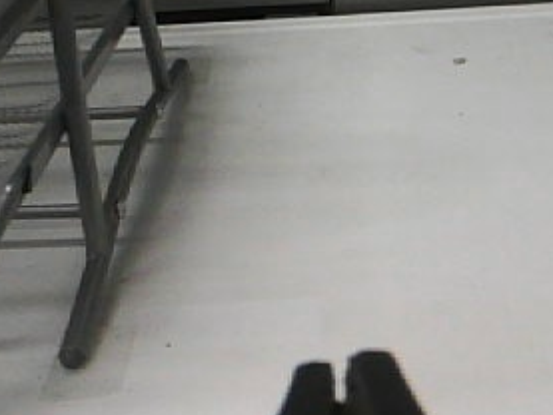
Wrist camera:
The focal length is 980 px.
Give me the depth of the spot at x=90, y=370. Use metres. 0.39m from the camera.
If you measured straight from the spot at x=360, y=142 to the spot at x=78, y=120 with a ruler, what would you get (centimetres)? Straight line: 17cm.
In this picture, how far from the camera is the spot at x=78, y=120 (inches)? It's about 17in away.
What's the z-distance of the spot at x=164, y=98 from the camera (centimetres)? The camera is 57cm from the spot at x=164, y=98.
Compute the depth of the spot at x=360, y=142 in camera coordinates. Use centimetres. Close to 53cm.
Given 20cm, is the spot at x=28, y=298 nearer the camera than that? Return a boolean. False
